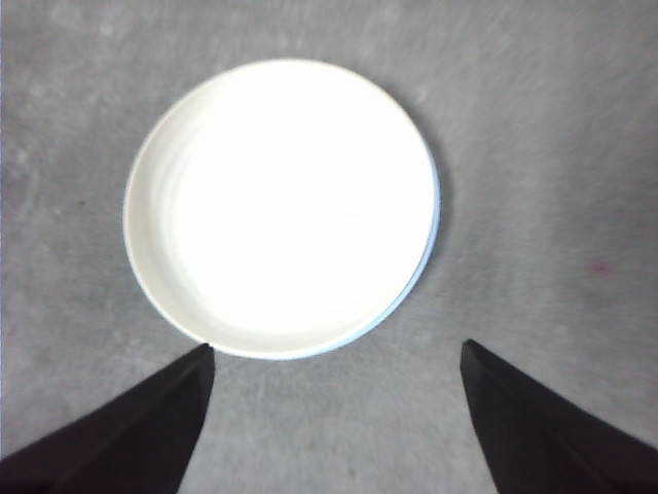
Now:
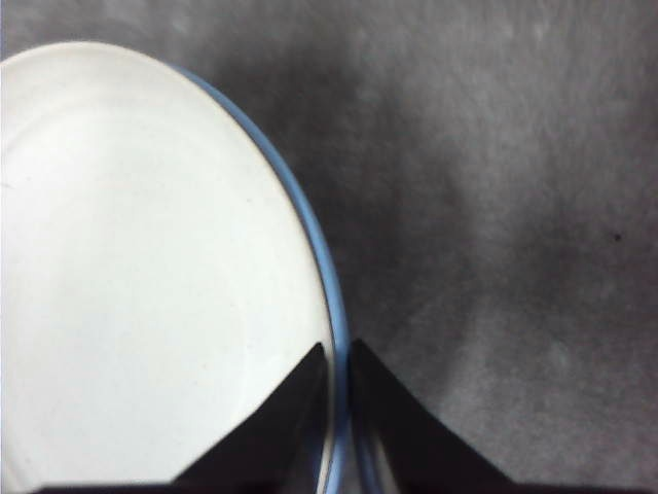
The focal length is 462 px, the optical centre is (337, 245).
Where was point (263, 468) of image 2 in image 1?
on the gripper
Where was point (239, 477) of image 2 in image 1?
on the gripper
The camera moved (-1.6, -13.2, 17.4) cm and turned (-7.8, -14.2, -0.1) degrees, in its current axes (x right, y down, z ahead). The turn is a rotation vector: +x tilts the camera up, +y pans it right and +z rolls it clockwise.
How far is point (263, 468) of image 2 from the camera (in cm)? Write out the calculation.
In image 1: it moves with the camera, so can't triangulate
Depth by eye ~ 6.9 cm
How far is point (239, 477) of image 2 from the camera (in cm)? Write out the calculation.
In image 1: it moves with the camera, so can't triangulate
Depth by eye ~ 6.7 cm
